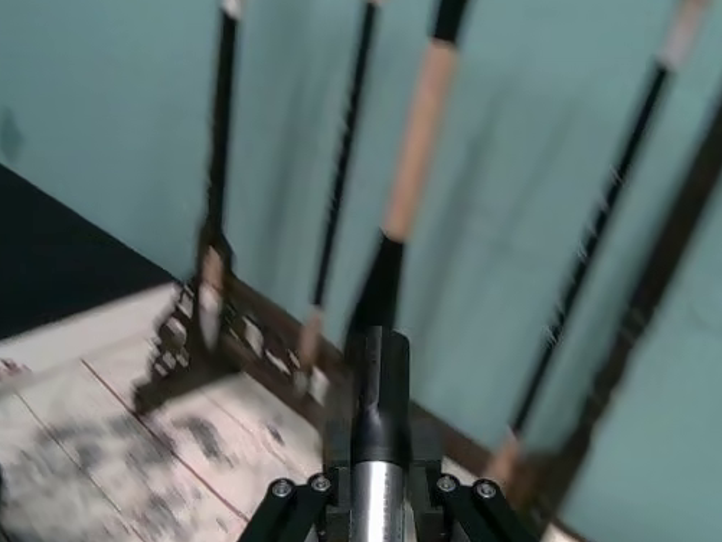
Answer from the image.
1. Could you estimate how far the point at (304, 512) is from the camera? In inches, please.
5.3 inches.
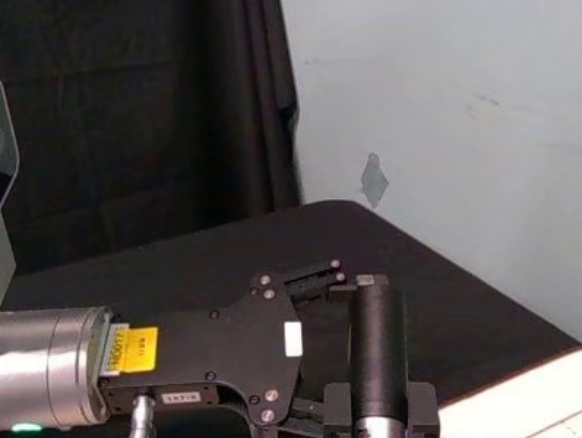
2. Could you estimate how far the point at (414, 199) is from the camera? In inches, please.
25.6 inches.
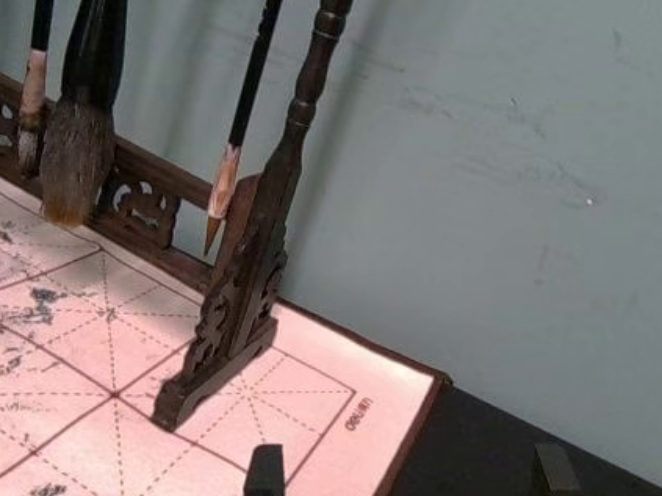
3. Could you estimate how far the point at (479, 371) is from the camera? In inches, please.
16.2 inches.
